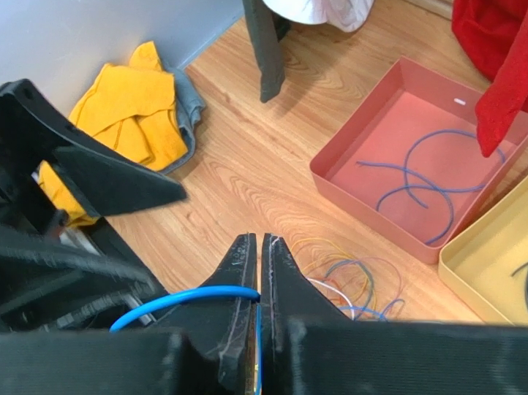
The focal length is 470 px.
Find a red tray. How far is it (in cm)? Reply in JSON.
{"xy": [411, 110], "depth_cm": 63.8}
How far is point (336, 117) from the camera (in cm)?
66.7
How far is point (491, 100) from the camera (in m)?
0.394
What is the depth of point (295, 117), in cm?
68.5
